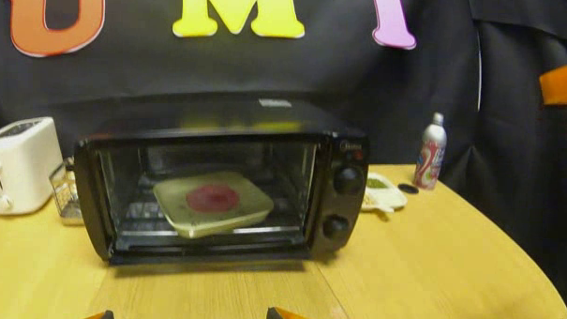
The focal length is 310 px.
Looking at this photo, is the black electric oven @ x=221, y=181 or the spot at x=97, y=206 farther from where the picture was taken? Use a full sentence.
Of the black electric oven @ x=221, y=181 and the spot at x=97, y=206, the more remote from the camera is the black electric oven @ x=221, y=181.
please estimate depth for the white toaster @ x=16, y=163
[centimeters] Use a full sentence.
In this image, the depth of the white toaster @ x=16, y=163 is roughly 33.7cm.
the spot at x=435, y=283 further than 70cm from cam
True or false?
false
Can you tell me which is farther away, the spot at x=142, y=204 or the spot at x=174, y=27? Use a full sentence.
Out of the spot at x=142, y=204 and the spot at x=174, y=27, the one further from the camera is the spot at x=174, y=27.
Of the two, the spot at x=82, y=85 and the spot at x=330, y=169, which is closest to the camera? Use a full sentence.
Comparing the spot at x=82, y=85 and the spot at x=330, y=169, the smaller distance from the camera belongs to the spot at x=330, y=169.
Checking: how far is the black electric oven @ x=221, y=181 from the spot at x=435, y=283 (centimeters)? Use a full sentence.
Between the black electric oven @ x=221, y=181 and the spot at x=435, y=283, the distance is 35.1cm.
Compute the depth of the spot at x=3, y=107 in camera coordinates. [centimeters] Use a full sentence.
The spot at x=3, y=107 has a depth from the camera of 48.7cm.
